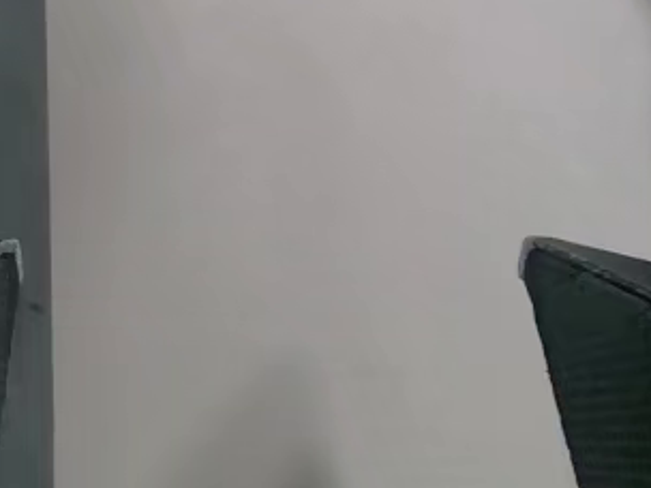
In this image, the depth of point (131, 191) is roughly 13.5 cm.
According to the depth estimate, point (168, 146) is 13.9 cm from the camera.
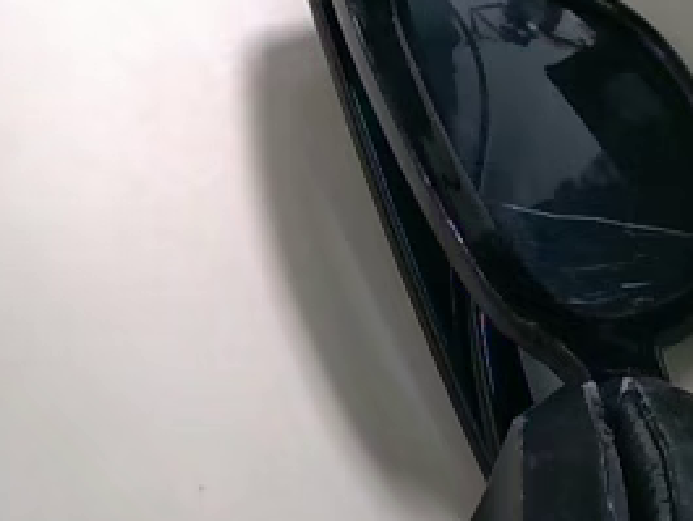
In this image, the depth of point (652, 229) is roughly 11.4 cm.
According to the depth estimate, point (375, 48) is 11.4 cm from the camera.
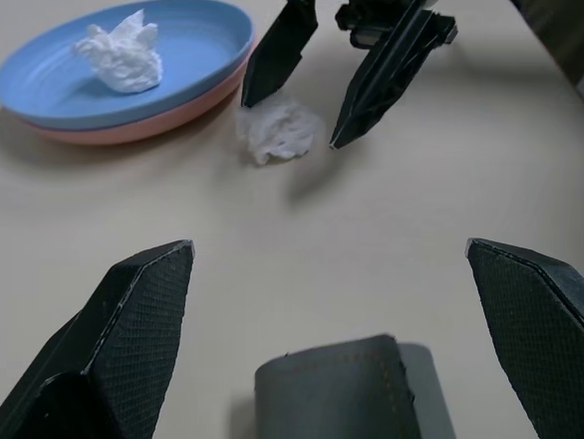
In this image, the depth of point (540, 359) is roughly 7.2 cm.
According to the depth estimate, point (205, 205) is 22.5 cm from the camera.
